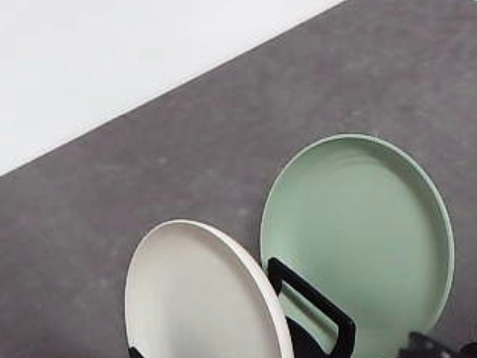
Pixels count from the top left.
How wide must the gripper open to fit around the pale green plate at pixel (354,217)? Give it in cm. 18.8 cm
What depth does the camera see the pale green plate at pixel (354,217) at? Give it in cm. 62.6 cm
